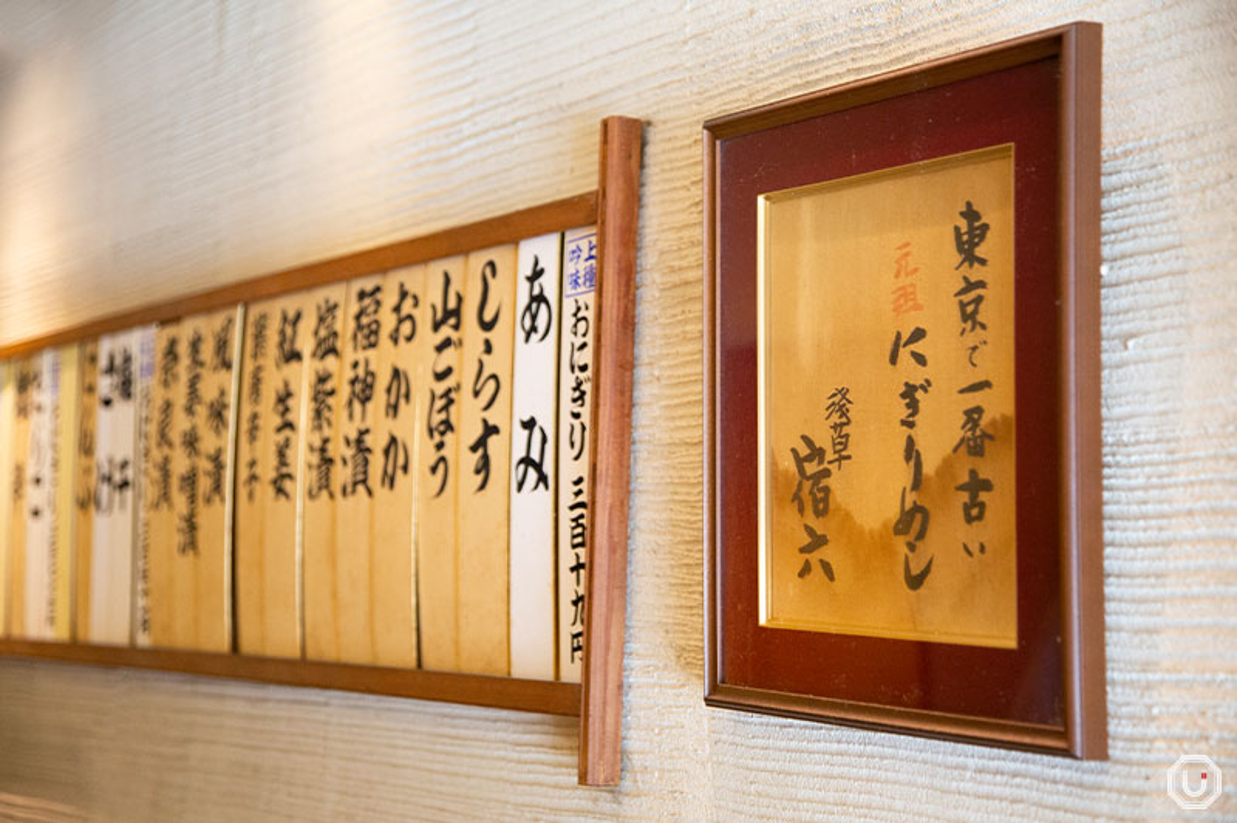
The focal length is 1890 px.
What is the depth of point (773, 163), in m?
1.239
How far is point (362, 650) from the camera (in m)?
1.563
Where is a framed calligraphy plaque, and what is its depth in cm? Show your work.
Position in the image: (908, 401)
Opposite edges: (902, 729), (920, 67)
Apparent size = √((920 − 902)² + (729 − 67)²) = 662 px
True size ≈ 40.1 cm
Depth = focal length × true size ÷ apparent size = 1890 × 40.1 ÷ 662 = 114.5 cm
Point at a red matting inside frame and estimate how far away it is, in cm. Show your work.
Position in the image: (1036, 401)
Opposite edges: (902, 707), (906, 95)
Apparent size = √((906 − 902)² + (707 − 95)²) = 612 px
True size ≈ 36.9 cm
Depth = focal length × true size ÷ apparent size = 1890 × 36.9 ÷ 612 = 114.0 cm
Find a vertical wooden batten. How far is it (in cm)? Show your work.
Position in the image: (608, 457)
Opposite edges: (599, 782), (622, 118)
Apparent size = √((622 − 599)² + (782 − 118)²) = 664 px
True size ≈ 47.0 cm
Depth = focal length × true size ÷ apparent size = 1890 × 47.0 ÷ 664 = 133.8 cm
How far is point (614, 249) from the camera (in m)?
1.348
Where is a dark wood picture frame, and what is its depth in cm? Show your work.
Position in the image: (1044, 364)
Opposite edges: (926, 735), (939, 61)
Apparent size = √((939 − 926)² + (735 − 61)²) = 674 px
True size ≈ 39.5 cm
Depth = focal length × true size ÷ apparent size = 1890 × 39.5 ÷ 674 = 110.8 cm
